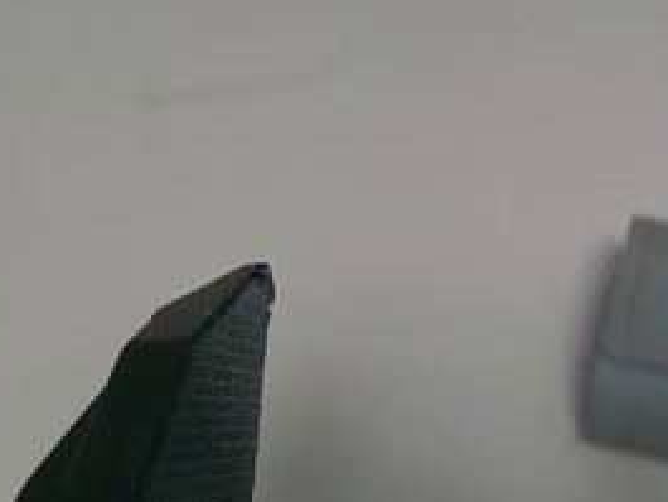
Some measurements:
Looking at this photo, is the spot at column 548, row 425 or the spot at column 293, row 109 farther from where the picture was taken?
the spot at column 293, row 109
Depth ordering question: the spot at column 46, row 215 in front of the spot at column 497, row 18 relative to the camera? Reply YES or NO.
YES
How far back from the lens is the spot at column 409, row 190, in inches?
11.6 inches
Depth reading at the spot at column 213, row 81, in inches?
13.5 inches
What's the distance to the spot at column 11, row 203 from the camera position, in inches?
11.8 inches
